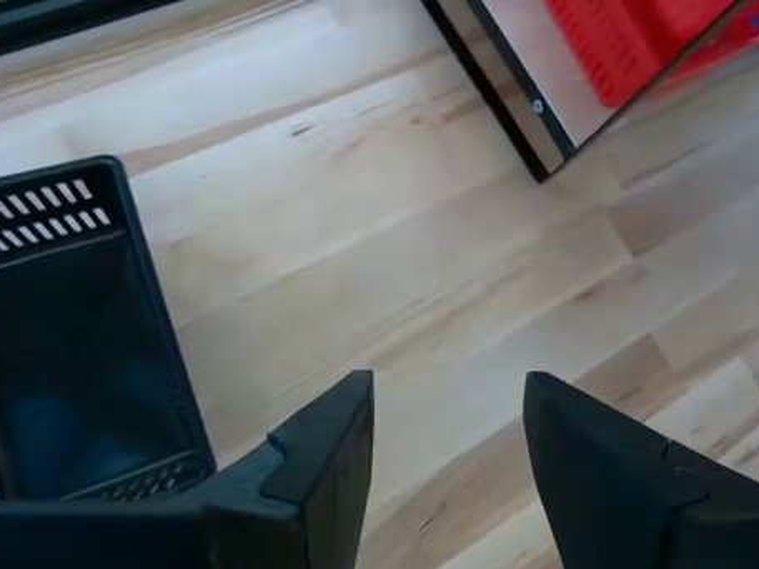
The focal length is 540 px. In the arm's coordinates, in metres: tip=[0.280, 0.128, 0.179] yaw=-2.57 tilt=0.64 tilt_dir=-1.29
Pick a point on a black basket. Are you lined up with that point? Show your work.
Black basket: pixel (24, 333)
Spot straight below the gripper: (355, 429)
Offset right in the picture ≈ -0.171 m
Offset up in the picture ≈ 0.046 m
Picture right, in the arm's axes = (cos(yaw), sin(yaw)) = (cos(-2.57), sin(-2.57)) = (-0.841, -0.541)
Picture up, in the arm's axes = (-sin(yaw), cos(yaw)) = (0.541, -0.841)
Move = offset right * picture right + offset up * picture up = -0.171 * (-0.841, -0.541) + 0.046 * (0.541, -0.841) = (0.169, 0.054) m
Target = tip + move = (0.280, 0.128) + (0.169, 0.054) = (0.449, 0.182) m
Length of the move = sqrt(0.169^2 + 0.054^2) = 0.177 m
Lined up (within 0.02 m)? 0.177 >= 0.02, so no
